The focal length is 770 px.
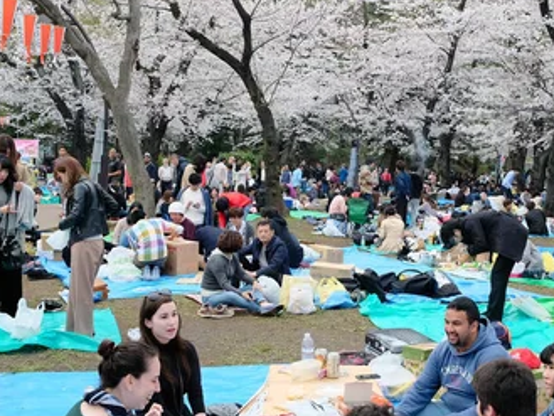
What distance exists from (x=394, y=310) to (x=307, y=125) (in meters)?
22.9

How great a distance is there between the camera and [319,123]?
3134 cm

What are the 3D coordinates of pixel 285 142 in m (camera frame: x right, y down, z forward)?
(0.36, -2.63, 30.96)

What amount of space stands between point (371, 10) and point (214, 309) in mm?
21348

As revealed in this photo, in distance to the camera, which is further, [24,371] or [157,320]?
[24,371]

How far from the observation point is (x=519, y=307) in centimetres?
799

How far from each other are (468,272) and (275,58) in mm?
15297

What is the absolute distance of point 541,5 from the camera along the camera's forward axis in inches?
704

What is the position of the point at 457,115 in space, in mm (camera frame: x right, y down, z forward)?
(5699, -2935, 23929)

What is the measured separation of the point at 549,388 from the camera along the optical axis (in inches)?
129

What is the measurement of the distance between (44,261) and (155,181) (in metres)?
9.40

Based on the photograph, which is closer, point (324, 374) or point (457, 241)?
point (324, 374)

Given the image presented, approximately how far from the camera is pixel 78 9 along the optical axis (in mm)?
23481

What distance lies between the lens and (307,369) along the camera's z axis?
463 cm

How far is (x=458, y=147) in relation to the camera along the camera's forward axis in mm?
31831

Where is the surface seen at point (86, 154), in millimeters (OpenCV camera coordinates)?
(-6482, -1862, 27390)

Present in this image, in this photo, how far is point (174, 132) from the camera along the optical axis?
96.2ft

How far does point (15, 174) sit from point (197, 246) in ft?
12.1

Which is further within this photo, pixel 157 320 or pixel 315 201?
pixel 315 201

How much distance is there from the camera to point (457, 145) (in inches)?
1245

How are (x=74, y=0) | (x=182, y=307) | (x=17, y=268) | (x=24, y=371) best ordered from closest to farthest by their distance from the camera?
(x=24, y=371) < (x=17, y=268) < (x=182, y=307) < (x=74, y=0)

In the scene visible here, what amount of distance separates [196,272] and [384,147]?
66.5 feet

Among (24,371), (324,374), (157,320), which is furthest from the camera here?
(24,371)
